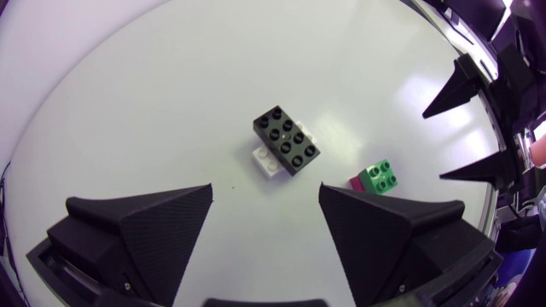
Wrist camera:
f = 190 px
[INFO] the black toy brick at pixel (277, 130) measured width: 3.5cm
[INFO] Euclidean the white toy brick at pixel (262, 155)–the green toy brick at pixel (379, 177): 12.1cm
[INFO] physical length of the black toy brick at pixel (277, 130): 6.1cm
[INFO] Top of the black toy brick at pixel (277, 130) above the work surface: 4.3cm
